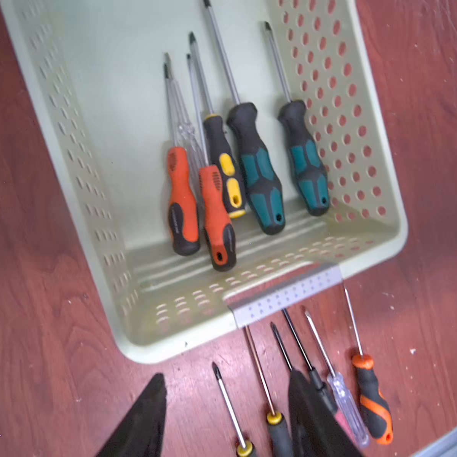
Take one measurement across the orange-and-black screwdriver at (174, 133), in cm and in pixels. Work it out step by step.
Physical size ≈ 16.8 cm
Opposite edges: (168, 55), (185, 255)
Size in the image = √((185 − 168)² + (255 − 55)²) = 201 px
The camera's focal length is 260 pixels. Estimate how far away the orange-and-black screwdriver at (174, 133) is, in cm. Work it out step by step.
Depth = focal length × physical size / size in the image = 260 × 16.8 / 201 = 21.7 cm
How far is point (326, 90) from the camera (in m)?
0.219
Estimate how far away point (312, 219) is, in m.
0.263
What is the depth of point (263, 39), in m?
0.252
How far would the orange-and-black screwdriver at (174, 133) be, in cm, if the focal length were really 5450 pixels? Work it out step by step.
Depth = focal length × physical size / size in the image = 5450 × 16.8 / 201 = 455.5 cm
